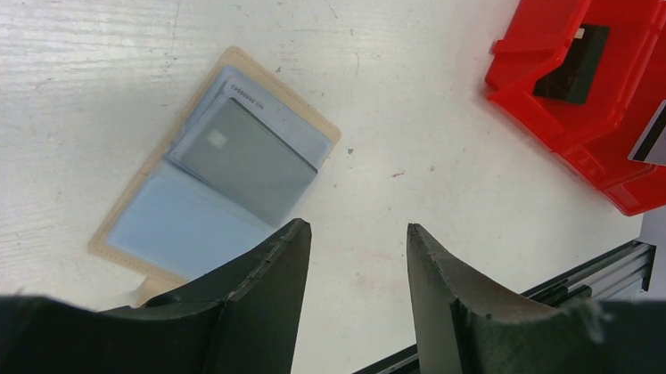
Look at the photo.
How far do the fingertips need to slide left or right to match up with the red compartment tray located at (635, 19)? Right: 28cm
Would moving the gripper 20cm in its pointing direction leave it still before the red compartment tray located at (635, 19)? Yes
